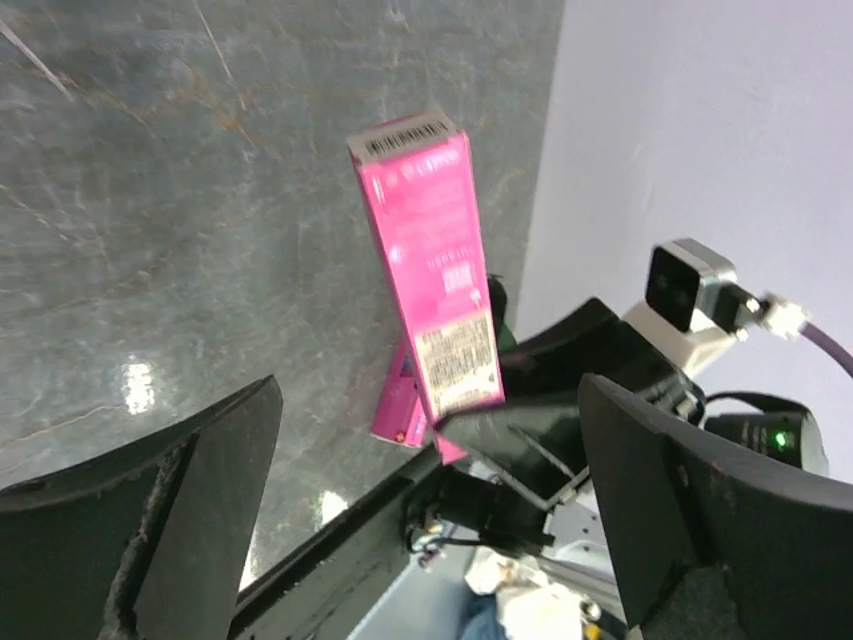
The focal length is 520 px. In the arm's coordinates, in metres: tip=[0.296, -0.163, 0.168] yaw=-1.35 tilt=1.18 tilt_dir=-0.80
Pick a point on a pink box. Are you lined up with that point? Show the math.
Pink box: pixel (409, 160)
Where the gripper would land if lowered vertically: (82, 306)
Gap right in the picture ~ 0.039 m
Gap up in the picture ~ 0.058 m
Picture right, in the arm's axes = (cos(yaw), sin(yaw)) = (cos(-1.35), sin(-1.35)) = (0.219, -0.976)
Picture up, in the arm's axes = (-sin(yaw), cos(yaw)) = (0.976, 0.219)
Move = gap right * picture right + gap up * picture up = 0.039 * (0.219, -0.976) + 0.058 * (0.976, 0.219) = (0.065, -0.025) m
Target = tip + move = (0.296, -0.163) + (0.065, -0.025) = (0.361, -0.188) m
Distance to move = sqrt(0.065**2 + (-0.025)**2) = 0.070 m
Lined up (within 0.02 m)? 0.070 >= 0.02, so no
